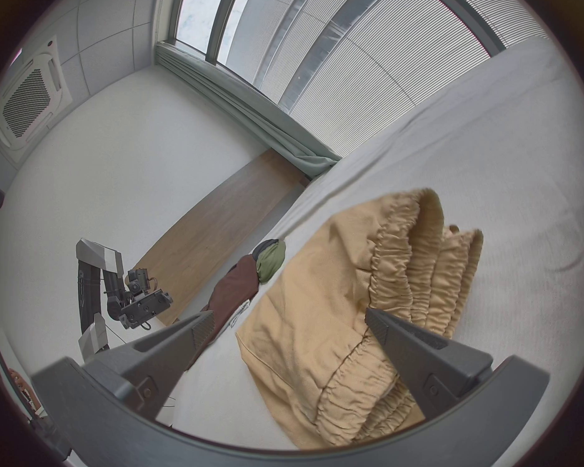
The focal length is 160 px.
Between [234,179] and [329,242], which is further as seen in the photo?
[234,179]

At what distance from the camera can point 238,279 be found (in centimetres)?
50.2

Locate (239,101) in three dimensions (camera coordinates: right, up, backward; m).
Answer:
(-0.422, 1.072, -1.046)

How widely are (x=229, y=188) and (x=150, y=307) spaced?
0.938 meters

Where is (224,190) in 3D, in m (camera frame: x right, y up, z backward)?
(-0.464, 0.299, -1.044)

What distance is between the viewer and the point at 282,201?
1226 mm

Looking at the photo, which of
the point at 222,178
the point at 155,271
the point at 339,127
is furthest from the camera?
the point at 222,178

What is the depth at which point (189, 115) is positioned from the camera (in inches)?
41.81

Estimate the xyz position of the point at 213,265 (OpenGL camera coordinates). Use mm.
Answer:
(-465, -189, -899)

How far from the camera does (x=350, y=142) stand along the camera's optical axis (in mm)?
1008

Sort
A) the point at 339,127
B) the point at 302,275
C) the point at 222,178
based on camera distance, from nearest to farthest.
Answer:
the point at 302,275, the point at 339,127, the point at 222,178

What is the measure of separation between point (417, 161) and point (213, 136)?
1.415 metres

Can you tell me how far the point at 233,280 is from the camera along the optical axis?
0.502 m

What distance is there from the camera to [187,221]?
89.4 centimetres

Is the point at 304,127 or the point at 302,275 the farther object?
the point at 304,127

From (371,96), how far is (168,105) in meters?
1.654

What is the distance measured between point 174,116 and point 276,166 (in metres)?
1.029

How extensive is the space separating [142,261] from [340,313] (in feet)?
3.609

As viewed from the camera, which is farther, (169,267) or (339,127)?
(339,127)

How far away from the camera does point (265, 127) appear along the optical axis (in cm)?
110.7

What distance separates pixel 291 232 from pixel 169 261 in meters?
0.760

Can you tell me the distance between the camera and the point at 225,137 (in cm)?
116.5

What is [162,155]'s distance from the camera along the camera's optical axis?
3.017 feet
